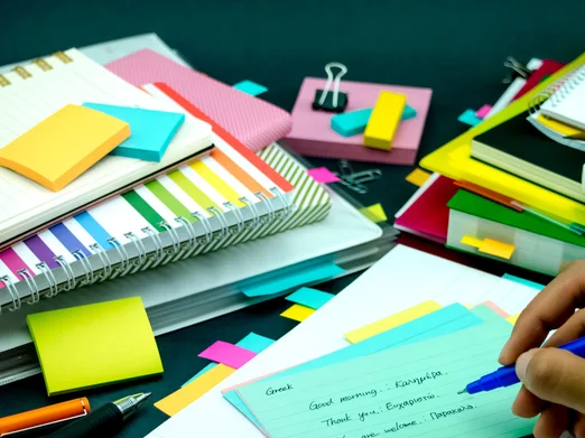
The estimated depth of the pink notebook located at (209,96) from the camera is 938 mm.
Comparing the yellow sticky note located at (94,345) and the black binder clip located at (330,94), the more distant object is the black binder clip.
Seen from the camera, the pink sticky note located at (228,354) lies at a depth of 764 mm.
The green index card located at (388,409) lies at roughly 695 mm from the camera.
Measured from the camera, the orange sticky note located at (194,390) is 738 mm away.
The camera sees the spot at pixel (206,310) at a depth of 797 mm.
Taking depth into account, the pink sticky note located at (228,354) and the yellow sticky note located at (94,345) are 73 mm apart.
